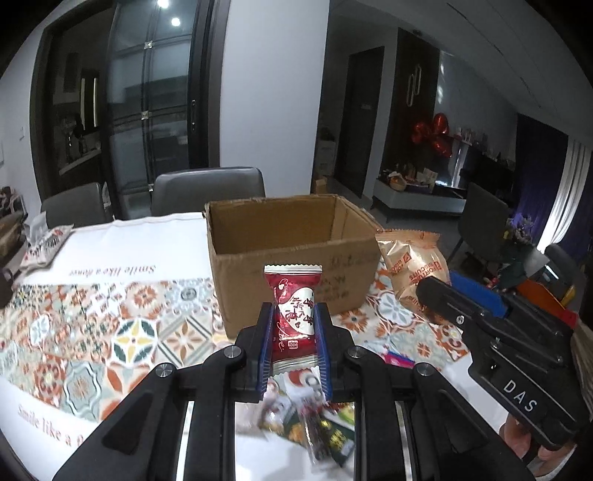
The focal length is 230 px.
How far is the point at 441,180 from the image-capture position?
2.56m

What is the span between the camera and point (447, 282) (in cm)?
13.3

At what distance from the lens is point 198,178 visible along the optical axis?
65.3 cm

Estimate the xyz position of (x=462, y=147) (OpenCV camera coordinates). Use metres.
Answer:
(2.393, -1.478, 2.319)

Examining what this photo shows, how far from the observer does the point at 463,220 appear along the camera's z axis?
4.132 feet

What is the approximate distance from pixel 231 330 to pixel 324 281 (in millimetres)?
146

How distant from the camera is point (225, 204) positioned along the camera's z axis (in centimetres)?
33.9

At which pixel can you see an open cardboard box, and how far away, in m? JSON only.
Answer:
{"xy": [293, 255], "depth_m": 0.252}

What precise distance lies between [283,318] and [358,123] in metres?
3.31

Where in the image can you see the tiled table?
(93,333)

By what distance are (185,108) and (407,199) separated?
2236 millimetres

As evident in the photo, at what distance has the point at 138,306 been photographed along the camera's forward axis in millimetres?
334

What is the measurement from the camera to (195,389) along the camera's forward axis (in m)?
0.07

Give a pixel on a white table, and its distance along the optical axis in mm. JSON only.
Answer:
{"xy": [122, 241], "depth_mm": 490}

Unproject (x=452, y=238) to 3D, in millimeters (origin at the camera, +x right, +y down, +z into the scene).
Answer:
(1872, -150, 2215)

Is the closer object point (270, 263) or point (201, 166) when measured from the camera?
point (270, 263)

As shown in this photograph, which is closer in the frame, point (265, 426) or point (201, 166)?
point (265, 426)

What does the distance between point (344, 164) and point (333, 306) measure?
3360mm

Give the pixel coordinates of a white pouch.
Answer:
(45, 244)

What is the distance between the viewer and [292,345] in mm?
107

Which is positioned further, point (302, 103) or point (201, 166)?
point (201, 166)
